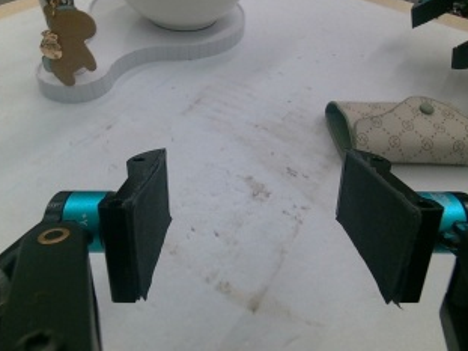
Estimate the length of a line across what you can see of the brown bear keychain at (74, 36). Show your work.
True size ≈ 3.3 cm
Edges: (42, 38), (92, 36)
Size in pixels = √((92 − 42)² + (38 − 36)²) = 50 px
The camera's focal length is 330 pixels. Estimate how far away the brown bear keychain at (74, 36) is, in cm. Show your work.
Distance from the camera = focal length × true size ÷ size in pixels = 330 × 3.3 ÷ 50 = 21.8 cm
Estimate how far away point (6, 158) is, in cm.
21.5
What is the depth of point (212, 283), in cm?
17.1
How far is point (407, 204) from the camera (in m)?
0.076
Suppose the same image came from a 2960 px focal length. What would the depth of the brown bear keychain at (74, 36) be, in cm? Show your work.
Distance from the camera = focal length × true size ÷ size in pixels = 2960 × 3.3 ÷ 50 = 195.4 cm
